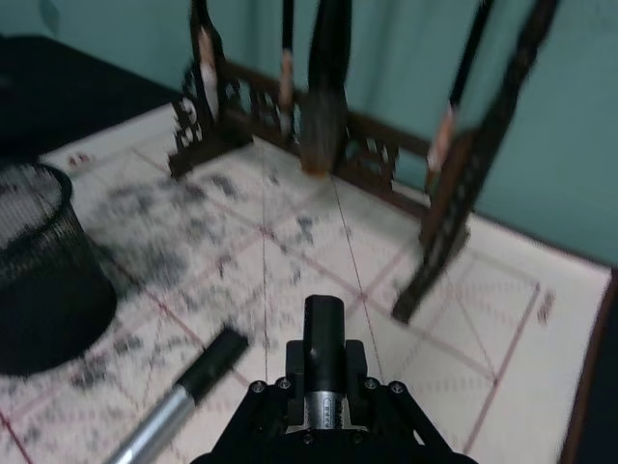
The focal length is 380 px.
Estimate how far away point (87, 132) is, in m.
0.425
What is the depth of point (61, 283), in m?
0.202
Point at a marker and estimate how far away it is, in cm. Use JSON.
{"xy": [184, 402], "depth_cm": 20.3}
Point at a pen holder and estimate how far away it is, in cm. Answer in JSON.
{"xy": [39, 280], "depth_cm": 18.9}
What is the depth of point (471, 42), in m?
0.178
